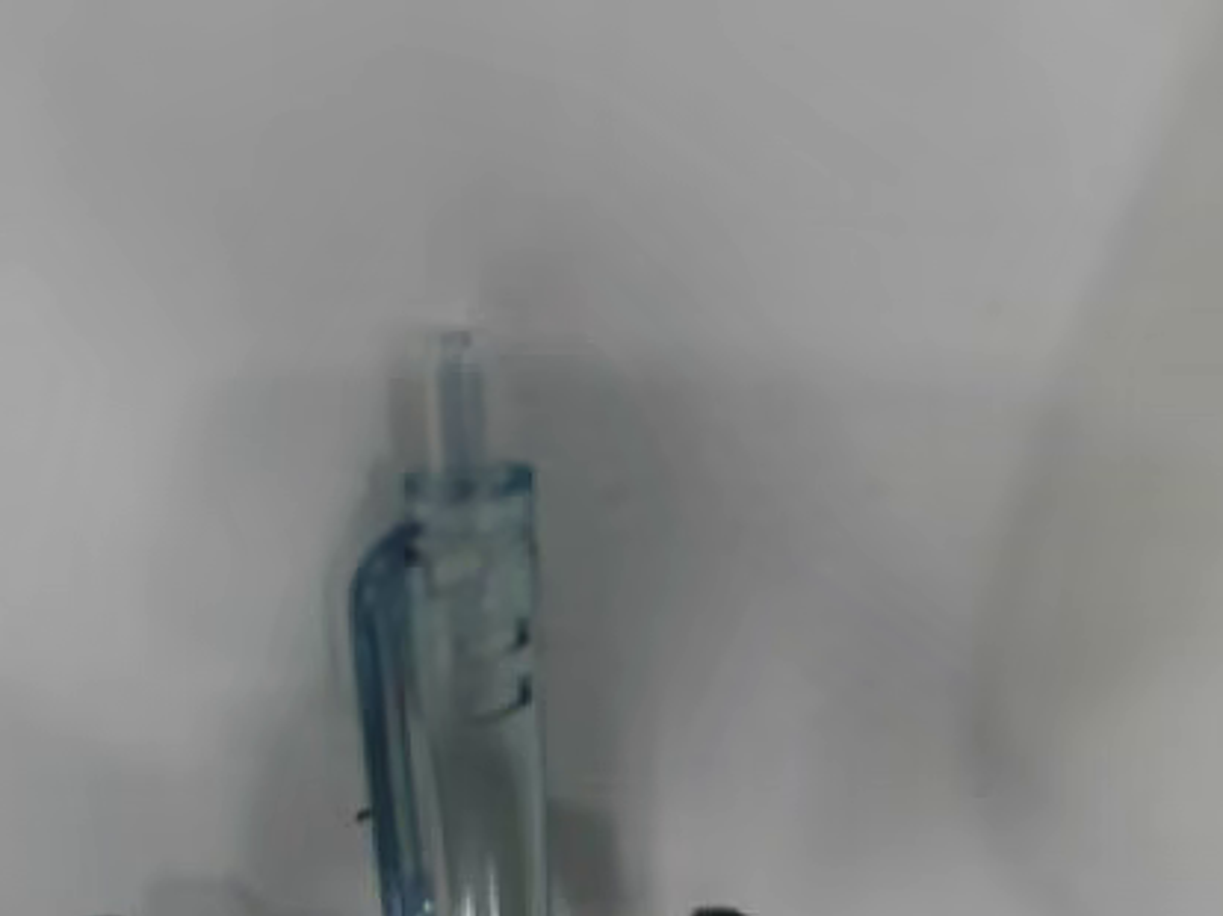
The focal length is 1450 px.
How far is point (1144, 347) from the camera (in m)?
0.119
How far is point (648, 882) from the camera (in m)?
0.133
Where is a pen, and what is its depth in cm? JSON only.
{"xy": [447, 583], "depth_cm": 11.6}
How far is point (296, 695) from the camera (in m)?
0.126
